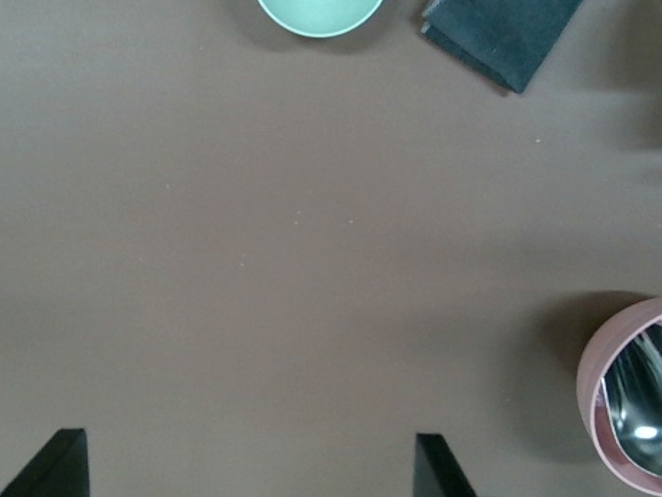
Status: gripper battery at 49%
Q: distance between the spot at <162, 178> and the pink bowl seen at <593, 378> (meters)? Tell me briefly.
About 0.444 m, straight-line.
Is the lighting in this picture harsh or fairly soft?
Fairly soft, with blurry shadows
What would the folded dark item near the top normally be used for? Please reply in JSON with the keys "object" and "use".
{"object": "dark cloth", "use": "wiping or drying things"}
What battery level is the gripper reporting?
49%
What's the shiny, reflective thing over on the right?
A curved, shiny metal object
